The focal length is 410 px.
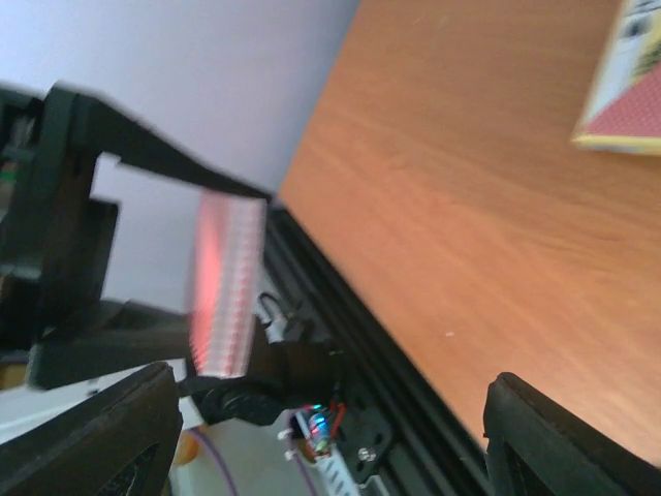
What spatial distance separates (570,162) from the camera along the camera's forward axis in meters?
0.251

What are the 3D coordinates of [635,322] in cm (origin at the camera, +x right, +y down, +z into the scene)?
(16.0, 4.0, 21.0)

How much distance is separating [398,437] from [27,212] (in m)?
0.300

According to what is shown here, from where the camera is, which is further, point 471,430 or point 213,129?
point 213,129

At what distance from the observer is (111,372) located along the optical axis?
16.0 cm

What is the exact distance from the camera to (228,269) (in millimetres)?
138

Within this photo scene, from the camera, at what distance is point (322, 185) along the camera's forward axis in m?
0.481

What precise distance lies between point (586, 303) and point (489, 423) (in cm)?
18.0

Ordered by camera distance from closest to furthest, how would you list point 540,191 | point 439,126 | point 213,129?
point 540,191 < point 439,126 < point 213,129

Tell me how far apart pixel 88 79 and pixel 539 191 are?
464mm

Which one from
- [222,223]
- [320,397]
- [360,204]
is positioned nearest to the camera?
[222,223]

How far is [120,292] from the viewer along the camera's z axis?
0.591 meters

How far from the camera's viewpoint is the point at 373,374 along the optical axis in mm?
364

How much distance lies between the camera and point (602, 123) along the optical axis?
22.0 cm

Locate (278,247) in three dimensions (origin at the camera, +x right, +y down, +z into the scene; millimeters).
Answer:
(-72, 0, 553)

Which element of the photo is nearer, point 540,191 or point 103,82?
point 540,191

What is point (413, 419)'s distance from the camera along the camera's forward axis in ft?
1.073

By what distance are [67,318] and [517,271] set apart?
0.255m

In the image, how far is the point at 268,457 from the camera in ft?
1.580

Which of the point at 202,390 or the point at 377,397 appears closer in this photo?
the point at 202,390

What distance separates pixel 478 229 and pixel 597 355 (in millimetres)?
112

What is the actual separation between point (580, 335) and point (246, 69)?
18.25 inches

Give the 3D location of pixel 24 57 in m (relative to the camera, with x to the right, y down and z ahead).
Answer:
(-0.311, -0.193, 0.407)
